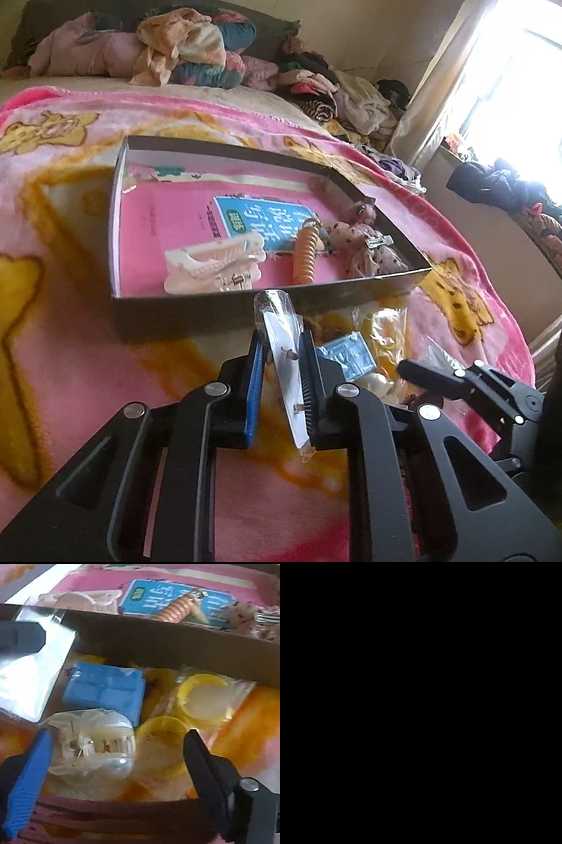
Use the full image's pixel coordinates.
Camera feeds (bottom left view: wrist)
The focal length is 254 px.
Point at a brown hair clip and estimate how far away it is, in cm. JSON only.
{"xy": [120, 832], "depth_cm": 10.1}
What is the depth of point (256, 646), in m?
0.15
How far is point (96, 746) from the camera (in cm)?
11.4
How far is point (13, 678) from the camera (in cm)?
13.8
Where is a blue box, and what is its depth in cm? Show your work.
Location: (104, 689)
Edges: (67, 681), (142, 699)
Size in pixels = √((142 − 67)² + (699 − 681)²) = 77 px
Real size ≈ 4.4 cm
Distance = focal length × real size ÷ size in pixels = 254 × 4.4 ÷ 77 = 14.5 cm
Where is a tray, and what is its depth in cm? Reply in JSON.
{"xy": [202, 648], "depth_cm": 16.1}
